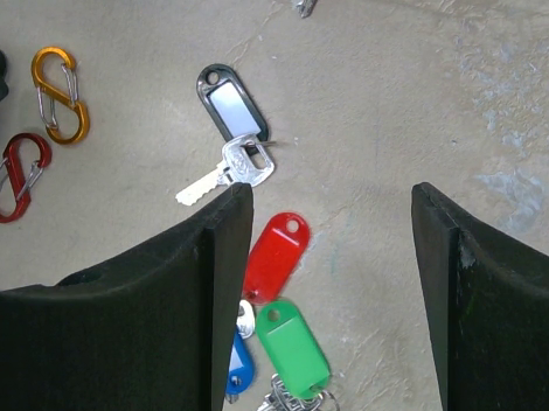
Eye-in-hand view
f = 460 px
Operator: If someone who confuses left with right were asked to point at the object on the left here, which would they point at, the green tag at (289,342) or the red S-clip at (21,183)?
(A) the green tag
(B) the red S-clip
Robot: A
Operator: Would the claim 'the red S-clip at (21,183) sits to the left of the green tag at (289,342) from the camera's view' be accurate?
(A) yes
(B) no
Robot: A
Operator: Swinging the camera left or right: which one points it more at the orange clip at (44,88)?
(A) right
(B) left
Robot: B
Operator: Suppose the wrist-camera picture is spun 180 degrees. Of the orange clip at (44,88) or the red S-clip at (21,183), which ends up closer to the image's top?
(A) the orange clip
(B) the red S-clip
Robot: B
